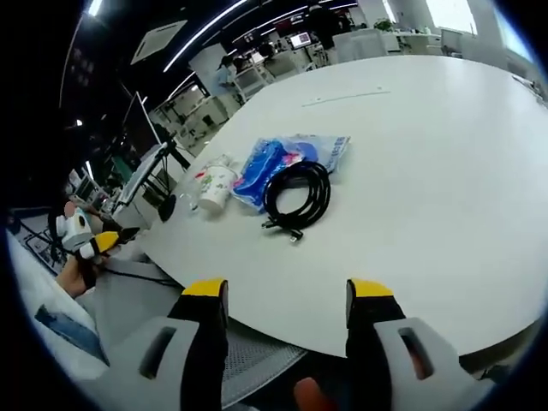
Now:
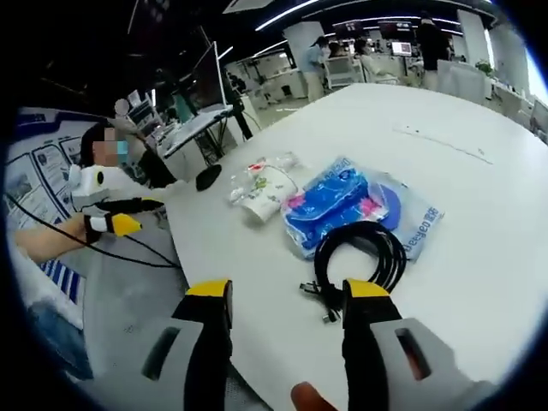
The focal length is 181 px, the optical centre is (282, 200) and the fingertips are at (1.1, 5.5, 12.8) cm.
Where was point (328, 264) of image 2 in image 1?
[276, 204]
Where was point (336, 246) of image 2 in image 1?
[278, 193]
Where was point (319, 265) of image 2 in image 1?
[269, 206]
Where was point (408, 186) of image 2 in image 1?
[316, 134]
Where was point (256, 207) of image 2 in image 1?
[210, 196]
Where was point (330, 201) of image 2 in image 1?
[260, 167]
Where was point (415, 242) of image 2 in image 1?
[332, 160]
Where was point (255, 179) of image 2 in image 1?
[203, 181]
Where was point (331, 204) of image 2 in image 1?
[261, 168]
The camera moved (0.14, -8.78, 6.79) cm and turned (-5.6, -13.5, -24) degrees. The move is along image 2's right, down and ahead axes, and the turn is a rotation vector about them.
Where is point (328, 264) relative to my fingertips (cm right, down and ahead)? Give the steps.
Match in image 1: (276, 204)
Lens distortion: small
With the camera's turn undone = (276, 204) rotated by (5.6, 13.5, 24) degrees = (321, 193)
Shift in y = 193 - 264 = -71 px
Pixels from centre = 193 - 200 = -7 px
Depth = (focal length * move down - pixels from centre * move ahead) / shift = (181 * (-8.78) - (-7) * 6.79) / (-71) = (-1589.18 - (-47.53)) / (-71) = -1541.65 / (-71) = 21.7 cm
Right of the camera ≈ 5.9 cm
Down from the camera ≈ 8.2 cm
Offset = (right, down, depth) - fingertips = (5.9, 8.2, 21.7) - (1.1, 5.5, 12.8) = (4.8, 2.7, 8.9) cm
Between the fingers? no
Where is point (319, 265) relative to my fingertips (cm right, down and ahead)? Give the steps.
Match in image 1: (269, 206)
Lens distortion: small
With the camera's turn undone = (269, 206) rotated by (5.6, 13.5, 24) degrees = (313, 192)
Shift in y = 192 - 265 = -73 px
Pixels from centre = 192 - 200 = -8 px
Depth = (focal length * move down - pixels from centre * move ahead) / shift = (181 * (-8.78) - (-8) * 6.79) / (-73) = (-1589.18 - (-54.32)) / (-73) = -1534.86 / (-73) = 21.0 cm
Right of the camera ≈ 4.6 cm
Down from the camera ≈ 8.1 cm
Offset = (right, down, depth) - fingertips = (4.6, 8.1, 21.0) - (1.1, 5.5, 12.8) = (3.5, 2.6, 8.2) cm
Between the fingers? no
